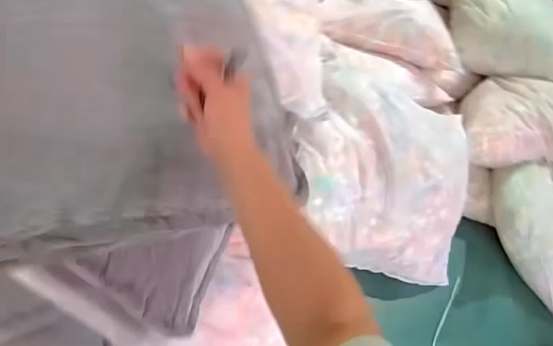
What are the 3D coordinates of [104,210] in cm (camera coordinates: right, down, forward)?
(-22.0, 4.8, 53.6)

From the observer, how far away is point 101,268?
2.582 feet

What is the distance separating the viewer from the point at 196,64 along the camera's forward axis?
1.378 feet

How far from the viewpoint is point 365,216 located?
160.9cm

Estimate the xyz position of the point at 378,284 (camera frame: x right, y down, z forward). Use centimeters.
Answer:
(46.4, 46.1, 185.5)

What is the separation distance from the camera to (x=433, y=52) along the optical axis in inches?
79.22

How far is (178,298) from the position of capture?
2.859ft

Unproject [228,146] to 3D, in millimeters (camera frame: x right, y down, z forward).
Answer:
(-47, -26, 431)

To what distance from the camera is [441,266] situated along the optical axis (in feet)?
5.99

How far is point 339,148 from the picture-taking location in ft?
5.11

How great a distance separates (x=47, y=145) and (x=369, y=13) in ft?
5.82

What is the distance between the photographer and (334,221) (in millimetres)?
1565

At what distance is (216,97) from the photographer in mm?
425
